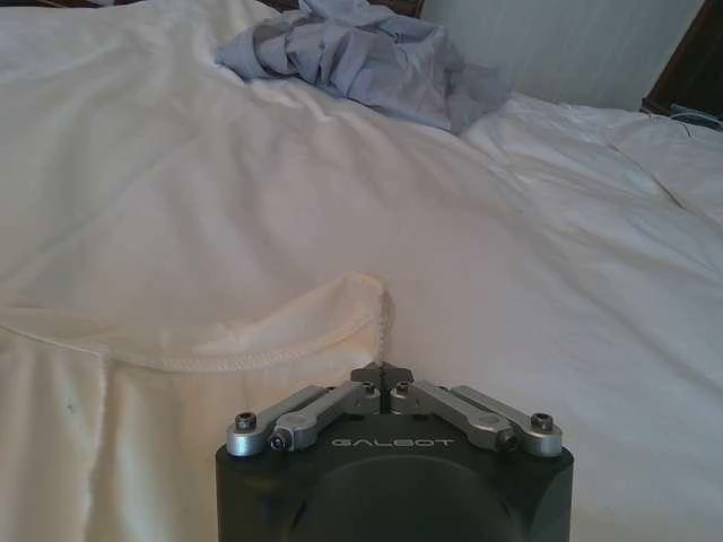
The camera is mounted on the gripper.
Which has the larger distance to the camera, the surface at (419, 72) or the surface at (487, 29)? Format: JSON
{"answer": "surface at (487, 29)"}

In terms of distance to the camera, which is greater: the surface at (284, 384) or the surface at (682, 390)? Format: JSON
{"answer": "surface at (682, 390)"}

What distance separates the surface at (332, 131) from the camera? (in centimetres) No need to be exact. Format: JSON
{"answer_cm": 54}

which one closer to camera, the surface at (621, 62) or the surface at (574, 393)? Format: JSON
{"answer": "surface at (574, 393)"}

